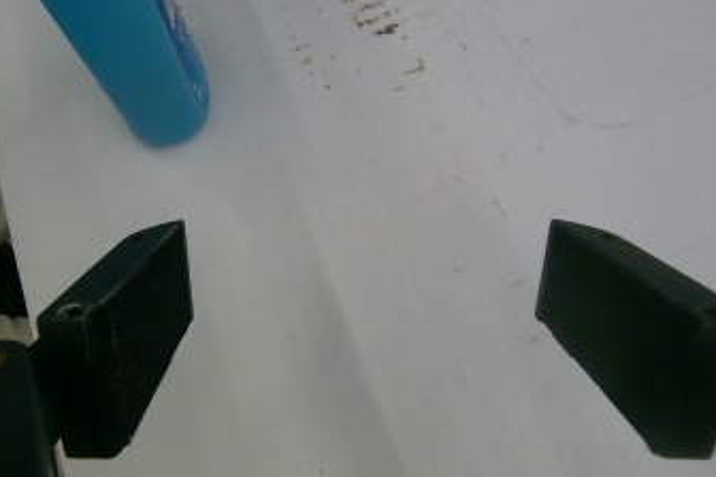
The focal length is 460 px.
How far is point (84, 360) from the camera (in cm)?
6.5
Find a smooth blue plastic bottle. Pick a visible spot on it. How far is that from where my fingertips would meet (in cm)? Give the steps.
Where the fingertips would meet: pixel (357, 256), depth ≈ 11.2 cm
Smooth blue plastic bottle: pixel (114, 9), depth ≈ 16.9 cm
Forward = object depth − fingertip depth = 16.9 − 11.2 = 5.7 cm
Right of the fingertips ≈ -8.5 cm
Down from the fingertips ≈ -8.7 cm
Straight-line distance = √(forward² + right² + down²) = √(5.7² + (-8.5)² + (-8.7)²) = 13.4 cm
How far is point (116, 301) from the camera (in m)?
0.070
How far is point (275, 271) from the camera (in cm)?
23.1
